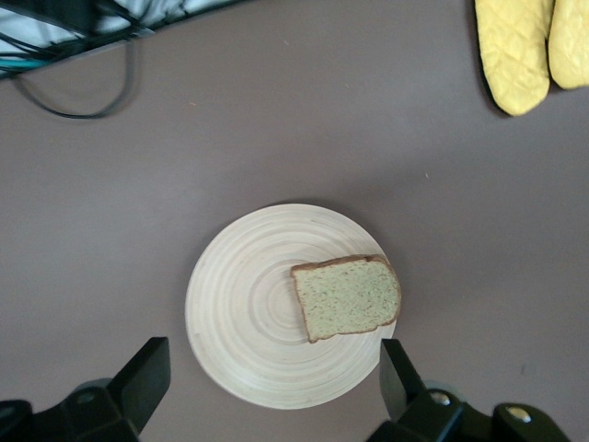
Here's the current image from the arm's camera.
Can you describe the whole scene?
A slice of bread with a brown crust rests on a round, pale plate with a ringed pattern, on a plain greyish-brown surface. Two yellow quilted items, which look like oven mitts, are at the top right, and dark cables are at the top left. Black gripper fingers show at the bottom corners.
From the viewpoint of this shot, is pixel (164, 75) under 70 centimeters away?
yes
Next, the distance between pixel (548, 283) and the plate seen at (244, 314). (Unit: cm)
50.1 centimeters
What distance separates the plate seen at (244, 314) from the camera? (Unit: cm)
52.7 centimeters
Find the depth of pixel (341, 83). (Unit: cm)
51.0 centimeters
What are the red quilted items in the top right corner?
They're yellow, and look like oven mitts.
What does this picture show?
It shows a slice of bread on a round, pale plate, seen from above between the two black fingers of a gripper.
